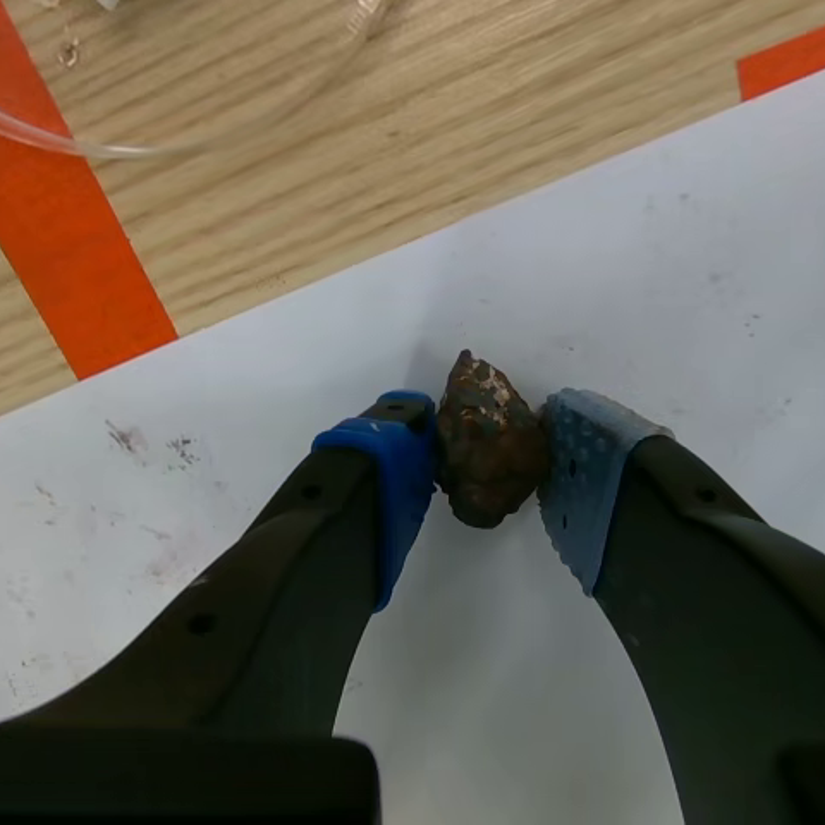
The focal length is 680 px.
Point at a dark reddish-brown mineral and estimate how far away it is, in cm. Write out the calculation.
Location: (495, 459)
Edges: (441, 440), (546, 437)
Apparent size = √((546 - 441)² + (440 - 437)²) = 105 px
Actual size ≈ 1.9 cm
Distance = focal length · actual size / apparent size = 680 · 1.9 / 105 = 12.3 cm
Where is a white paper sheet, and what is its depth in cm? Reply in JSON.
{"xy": [721, 279], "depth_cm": 11.0}
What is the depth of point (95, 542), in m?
0.127
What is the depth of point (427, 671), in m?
0.136
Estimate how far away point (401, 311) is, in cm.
11.2
